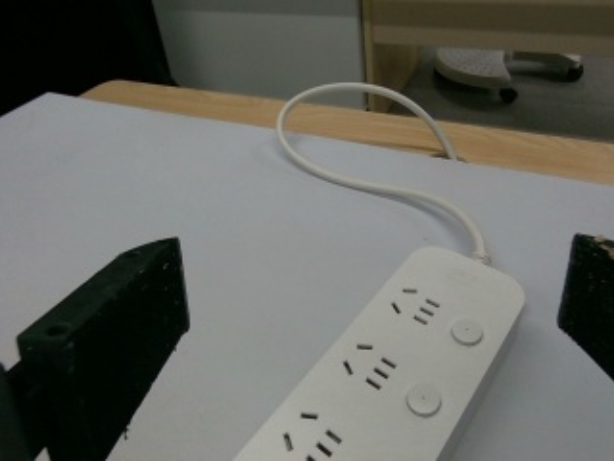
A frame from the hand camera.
**Pixel (332, 129) is how far from the power strip at (409, 367)?**
Estimated: 31.4 cm.

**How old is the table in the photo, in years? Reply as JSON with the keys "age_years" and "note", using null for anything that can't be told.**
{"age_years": null, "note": "The table's age can't be told from the photo."}

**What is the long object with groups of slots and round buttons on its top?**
A power strip

**Need to know how much deeper pixel (271, 150) is than pixel (200, 264).**
By about 9.9 cm.

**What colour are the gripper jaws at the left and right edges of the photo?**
Black

**Pixel (332, 129) — depth?**
I'd estimate 45.1 cm.

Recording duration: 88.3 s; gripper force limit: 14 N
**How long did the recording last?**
The recording lasted 88.3 s.

**Which of the power strip at (409, 367) and pixel (355, 72) is at the front, depth-wise?**
The power strip at (409, 367) is in front.

